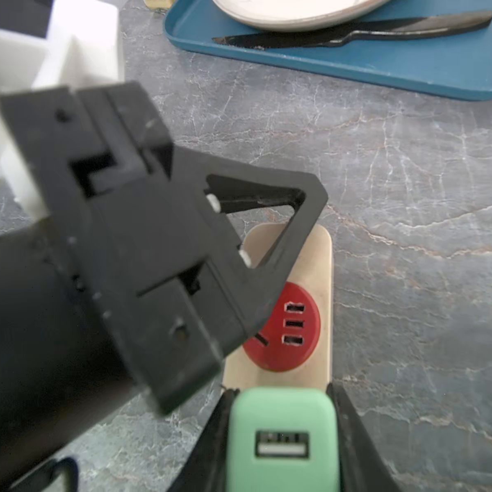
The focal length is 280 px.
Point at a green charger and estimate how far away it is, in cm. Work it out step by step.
Pixel: (283, 439)
Opposite edges: (227, 439), (337, 439)
Size in pixels = 337 - 227 = 110 px
True size ~ 2.7 cm
Distance from the camera = focal length * true size / size in pixels = 280 * 2.7 / 110 = 6.9 cm
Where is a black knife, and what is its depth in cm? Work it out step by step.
Pixel: (414, 28)
Opposite edges: (226, 45), (491, 20)
Size in pixels = sqrt((491 - 226)**2 + (45 - 20)**2) = 266 px
True size ~ 20.0 cm
Distance from the camera = focal length * true size / size in pixels = 280 * 20.0 / 266 = 21.1 cm
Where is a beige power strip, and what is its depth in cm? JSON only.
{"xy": [313, 270], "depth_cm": 13.9}
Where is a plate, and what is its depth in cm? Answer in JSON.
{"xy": [288, 16], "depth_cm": 21.7}
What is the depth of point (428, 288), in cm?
14.3
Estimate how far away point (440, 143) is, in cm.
17.2
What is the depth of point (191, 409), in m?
0.146
